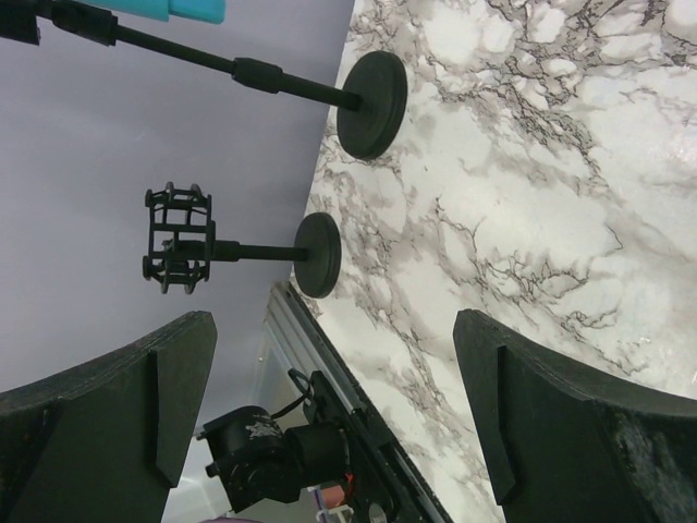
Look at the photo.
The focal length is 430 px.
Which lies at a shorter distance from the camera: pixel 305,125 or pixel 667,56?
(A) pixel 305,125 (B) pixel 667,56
B
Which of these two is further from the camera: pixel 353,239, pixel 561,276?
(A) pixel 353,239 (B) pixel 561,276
A
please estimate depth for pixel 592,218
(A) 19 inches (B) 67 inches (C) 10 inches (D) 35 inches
C
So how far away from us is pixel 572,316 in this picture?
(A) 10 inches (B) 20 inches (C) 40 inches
A
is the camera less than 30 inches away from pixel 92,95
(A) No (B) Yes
B
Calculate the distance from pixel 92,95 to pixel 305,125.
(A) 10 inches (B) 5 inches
A
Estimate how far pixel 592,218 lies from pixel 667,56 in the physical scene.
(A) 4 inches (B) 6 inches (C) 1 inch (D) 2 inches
A
